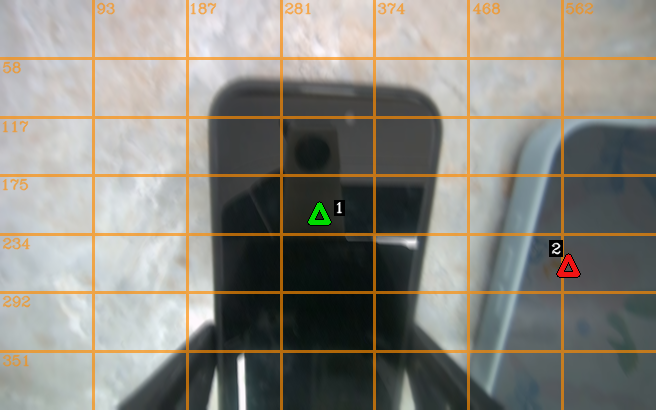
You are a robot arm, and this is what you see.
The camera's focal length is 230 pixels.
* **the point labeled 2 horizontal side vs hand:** Right
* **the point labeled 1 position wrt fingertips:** Right: 0.4 cm, up: 5.0 cm, forward: 0.8 cm
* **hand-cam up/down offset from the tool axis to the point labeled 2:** Up: 2.5 cm
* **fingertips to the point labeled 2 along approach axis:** 1.0 cm
